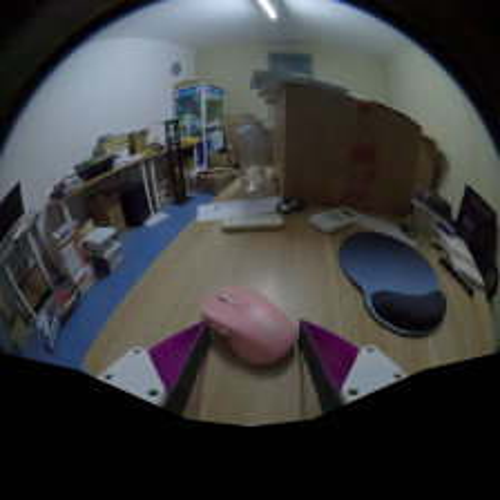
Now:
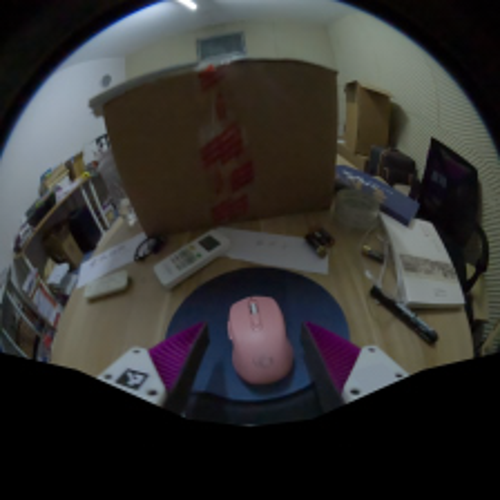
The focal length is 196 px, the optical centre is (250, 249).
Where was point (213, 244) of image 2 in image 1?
[350, 214]
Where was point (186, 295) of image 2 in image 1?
[342, 239]
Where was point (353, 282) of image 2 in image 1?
[430, 255]
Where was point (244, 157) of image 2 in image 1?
[373, 164]
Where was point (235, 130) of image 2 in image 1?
[373, 146]
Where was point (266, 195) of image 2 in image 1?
[378, 194]
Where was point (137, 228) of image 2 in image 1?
[263, 194]
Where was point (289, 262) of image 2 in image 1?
[396, 237]
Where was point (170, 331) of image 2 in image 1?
[342, 256]
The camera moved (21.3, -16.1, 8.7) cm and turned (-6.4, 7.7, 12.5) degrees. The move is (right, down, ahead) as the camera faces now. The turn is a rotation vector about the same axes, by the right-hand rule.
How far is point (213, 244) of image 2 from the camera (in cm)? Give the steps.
Match in image 1: (350, 214)
Lens distortion: too large to triangulate
Depth by eye ~ 33.1 cm
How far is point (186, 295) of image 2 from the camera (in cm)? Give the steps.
Match in image 1: (342, 239)
Lens distortion: too large to triangulate
Depth by eye ~ 27.6 cm
